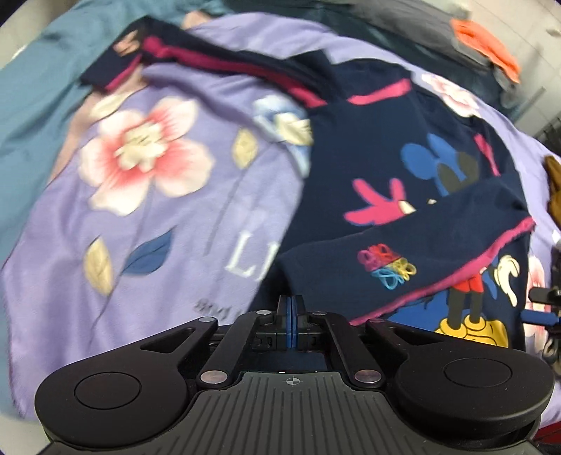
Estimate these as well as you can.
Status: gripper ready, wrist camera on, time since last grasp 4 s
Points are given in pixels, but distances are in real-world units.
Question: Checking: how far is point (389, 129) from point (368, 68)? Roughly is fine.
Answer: approximately 132 millimeters

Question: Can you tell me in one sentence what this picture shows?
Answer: A black gripper is at the bottom of the view, over a dark navy cloth item with pink trim and colorful designs that lies on lavender floral fabric.

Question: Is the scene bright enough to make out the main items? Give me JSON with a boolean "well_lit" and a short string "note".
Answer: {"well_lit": true, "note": "The light is fairly even and the main fabrics are easy to see."}

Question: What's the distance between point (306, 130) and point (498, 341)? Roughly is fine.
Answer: approximately 351 millimeters

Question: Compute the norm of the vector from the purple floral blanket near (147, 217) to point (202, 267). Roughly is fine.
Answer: approximately 69 millimeters

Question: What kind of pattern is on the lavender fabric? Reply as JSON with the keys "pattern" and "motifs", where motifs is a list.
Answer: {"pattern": "floral", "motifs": ["flowers", "leaves"]}

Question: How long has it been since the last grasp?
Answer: 4 seconds

